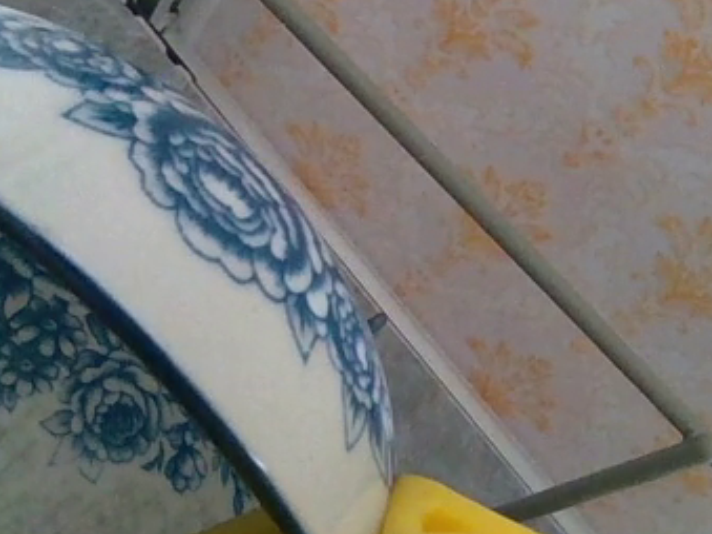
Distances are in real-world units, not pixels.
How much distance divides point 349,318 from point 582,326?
0.282 feet

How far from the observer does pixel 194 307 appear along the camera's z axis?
6.5 centimetres

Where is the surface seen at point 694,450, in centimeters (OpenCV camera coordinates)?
(6.6, 3.6, 16.0)

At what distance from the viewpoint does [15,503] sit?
0.144m

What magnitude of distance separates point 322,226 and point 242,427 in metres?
0.356

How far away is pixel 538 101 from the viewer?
33.1cm

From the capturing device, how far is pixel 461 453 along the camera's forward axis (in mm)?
341

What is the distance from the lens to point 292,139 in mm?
414

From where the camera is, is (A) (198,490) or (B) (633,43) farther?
(B) (633,43)

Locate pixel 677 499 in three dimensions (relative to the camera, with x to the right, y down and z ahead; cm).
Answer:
(15.1, 10.9, 38.8)

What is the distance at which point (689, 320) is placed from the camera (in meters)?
0.340

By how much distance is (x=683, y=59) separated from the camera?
29.1cm

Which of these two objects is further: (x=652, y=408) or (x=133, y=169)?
(x=652, y=408)

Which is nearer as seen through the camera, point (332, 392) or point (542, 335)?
point (332, 392)

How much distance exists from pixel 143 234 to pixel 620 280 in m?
0.313

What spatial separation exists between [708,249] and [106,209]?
0.302 metres

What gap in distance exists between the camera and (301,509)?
0.218 feet

